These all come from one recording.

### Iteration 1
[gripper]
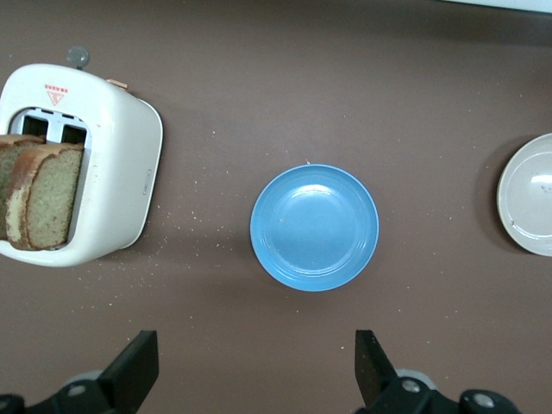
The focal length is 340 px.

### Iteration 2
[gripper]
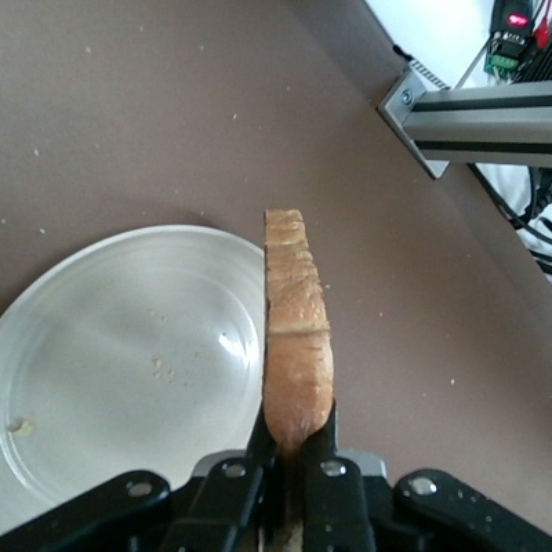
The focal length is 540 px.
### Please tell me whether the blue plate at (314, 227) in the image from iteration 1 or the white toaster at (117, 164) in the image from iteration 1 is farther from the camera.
The blue plate

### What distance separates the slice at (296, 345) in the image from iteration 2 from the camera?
Approximately 138 millimeters

